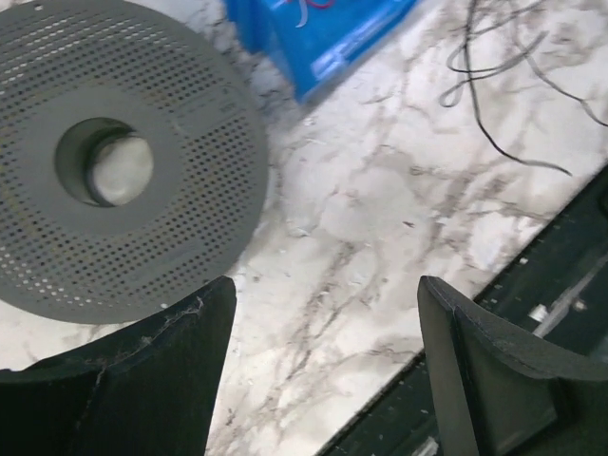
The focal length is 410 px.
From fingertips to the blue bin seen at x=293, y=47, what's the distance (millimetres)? Right now, the blue bin seen at x=293, y=47 is 169 mm from the gripper tips.
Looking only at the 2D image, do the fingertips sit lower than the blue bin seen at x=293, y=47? Yes.
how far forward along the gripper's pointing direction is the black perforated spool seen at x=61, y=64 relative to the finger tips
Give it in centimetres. Projected onto the approach axis, the distance from the fingertips to the black perforated spool seen at x=61, y=64 comes to 15.2 cm.
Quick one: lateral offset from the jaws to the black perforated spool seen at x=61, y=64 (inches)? Relative to the jaws, the side-to-side position of the black perforated spool seen at x=61, y=64 is 6.4 in to the left.
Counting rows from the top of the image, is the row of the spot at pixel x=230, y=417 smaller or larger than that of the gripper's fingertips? The row number is larger for the spot at pixel x=230, y=417.
